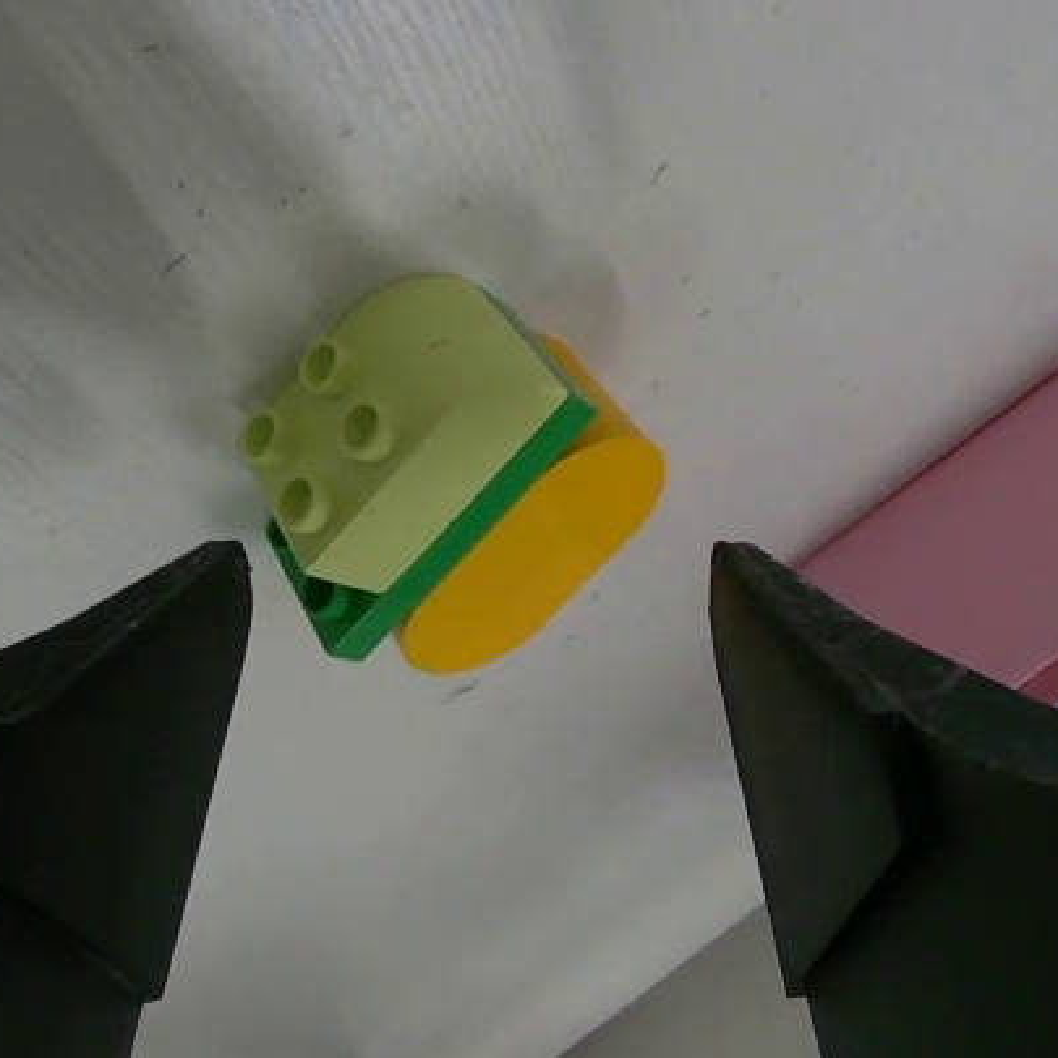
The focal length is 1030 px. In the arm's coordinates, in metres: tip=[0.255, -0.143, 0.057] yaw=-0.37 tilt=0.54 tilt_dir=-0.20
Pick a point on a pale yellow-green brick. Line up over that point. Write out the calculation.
Pale yellow-green brick: at (408, 406)
Going straight down, the gripper lands at: (419, 492)
Offset right in the image ~ 0.002 m
Offset up in the image ~ 0.012 m
Image right, in the arm's axes = (cos(yaw), sin(yaw)) = (cos(-0.37), sin(-0.37)) = (0.932, -0.362)
Image up, in the arm's axes = (-sin(yaw), cos(yaw)) = (0.362, 0.932)
Move = offset right * image right + offset up * image up = 0.002 * (0.932, -0.362) + 0.012 * (0.362, 0.932) = (0.006, 0.010) m
Target = tip + move = (0.255, -0.143) + (0.006, 0.010) = (0.261, -0.133) m
Distance to move = sqrt(0.006**2 + 0.010**2) = 0.012 m
Lined up already (within 0.02 m)? 0.012 < 0.02, so yes
